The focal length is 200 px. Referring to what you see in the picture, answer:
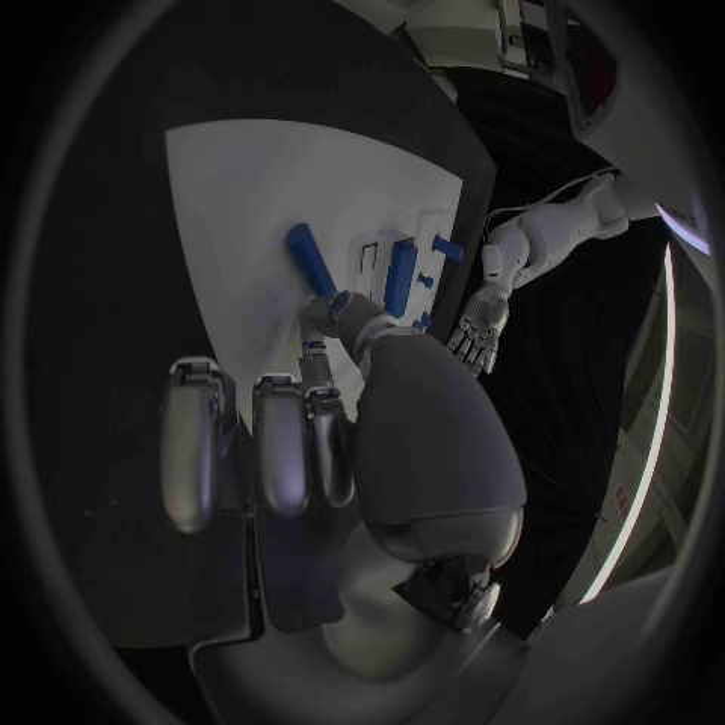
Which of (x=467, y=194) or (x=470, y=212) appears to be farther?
(x=470, y=212)

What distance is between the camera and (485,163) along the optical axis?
1.119 ft

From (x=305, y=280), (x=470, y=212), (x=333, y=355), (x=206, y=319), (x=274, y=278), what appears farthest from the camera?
(x=470, y=212)

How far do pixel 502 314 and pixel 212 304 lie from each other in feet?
1.421

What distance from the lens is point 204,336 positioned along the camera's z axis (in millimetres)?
96

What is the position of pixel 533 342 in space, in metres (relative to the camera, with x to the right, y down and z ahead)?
(0.720, -0.063, 0.642)

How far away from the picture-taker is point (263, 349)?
5.23 inches

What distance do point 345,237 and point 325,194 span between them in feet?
0.114

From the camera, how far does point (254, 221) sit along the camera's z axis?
91mm

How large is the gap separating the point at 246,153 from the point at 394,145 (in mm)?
130

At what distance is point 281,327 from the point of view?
5.42 inches

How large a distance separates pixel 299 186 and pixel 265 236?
0.105 feet

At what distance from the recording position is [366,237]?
0.164m

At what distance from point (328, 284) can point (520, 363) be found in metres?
0.891

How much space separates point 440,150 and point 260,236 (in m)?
0.238

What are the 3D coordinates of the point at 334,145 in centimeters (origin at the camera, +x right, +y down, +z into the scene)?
(-1.5, -11.2, 10.2)

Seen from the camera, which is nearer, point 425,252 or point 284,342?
point 284,342

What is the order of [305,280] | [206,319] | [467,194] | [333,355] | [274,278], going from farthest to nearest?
[467,194] > [333,355] > [305,280] > [274,278] > [206,319]

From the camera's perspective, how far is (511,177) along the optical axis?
2.445 ft

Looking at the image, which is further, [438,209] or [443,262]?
[443,262]

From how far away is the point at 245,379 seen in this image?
13.0 centimetres

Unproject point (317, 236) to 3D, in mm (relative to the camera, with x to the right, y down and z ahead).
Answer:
(-27, -69, 128)

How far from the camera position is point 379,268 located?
176 millimetres
